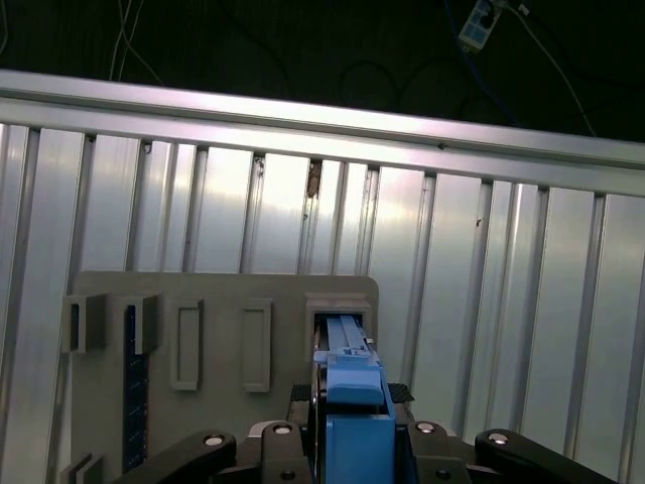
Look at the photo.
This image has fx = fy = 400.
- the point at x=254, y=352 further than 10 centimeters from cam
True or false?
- True.
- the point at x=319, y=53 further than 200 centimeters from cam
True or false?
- False.
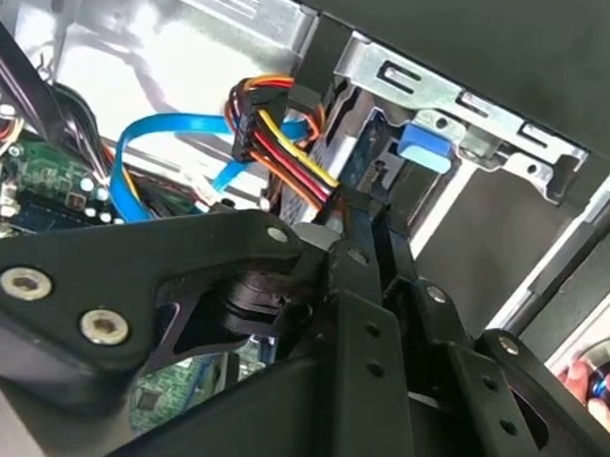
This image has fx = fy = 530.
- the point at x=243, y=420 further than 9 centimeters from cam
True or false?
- False.
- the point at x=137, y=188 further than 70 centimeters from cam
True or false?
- False.
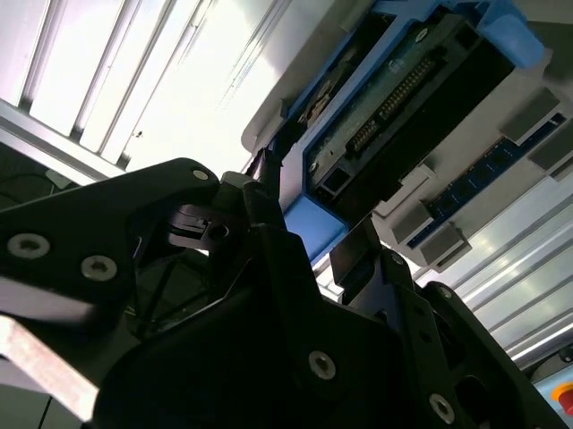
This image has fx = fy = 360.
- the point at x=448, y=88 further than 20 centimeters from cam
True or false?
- False.
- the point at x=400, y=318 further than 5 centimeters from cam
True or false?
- True.
